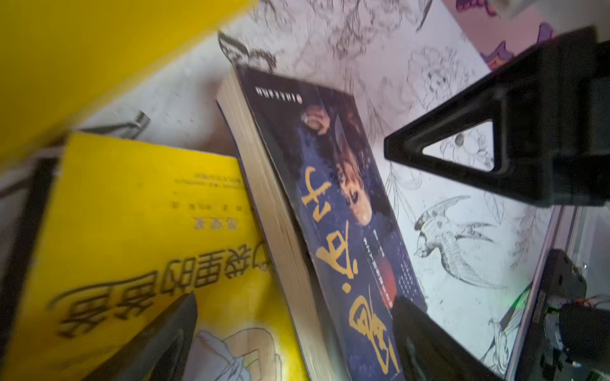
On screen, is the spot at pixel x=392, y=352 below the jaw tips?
Yes.
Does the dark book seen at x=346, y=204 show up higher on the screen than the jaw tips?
Yes.
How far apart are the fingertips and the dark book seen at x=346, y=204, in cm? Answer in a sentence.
The gap between the jaw tips and the dark book seen at x=346, y=204 is about 8.8 centimetres.
